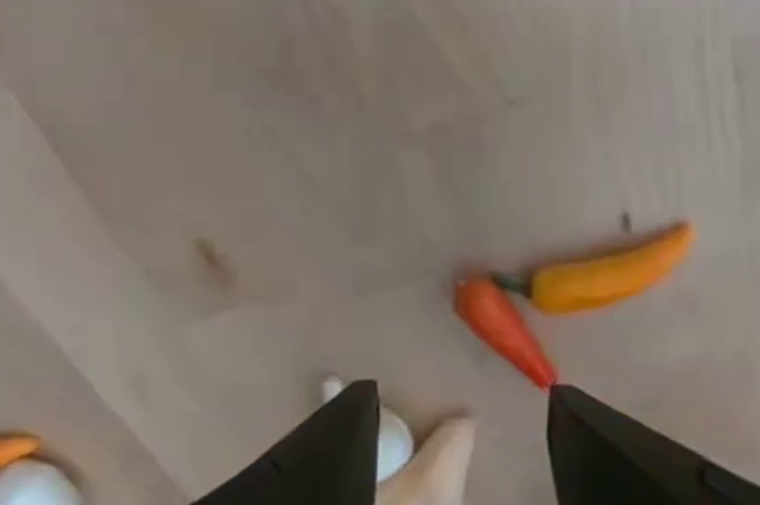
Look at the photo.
Aligning the claw with the white garlic bulb at pixel (33, 500) in the gripper's own frame takes 16.2 cm left and 9.8 cm down.
The white garlic bulb at pixel (33, 500) lies ahead of the gripper tips, along the gripper axis, by 9.3 cm.
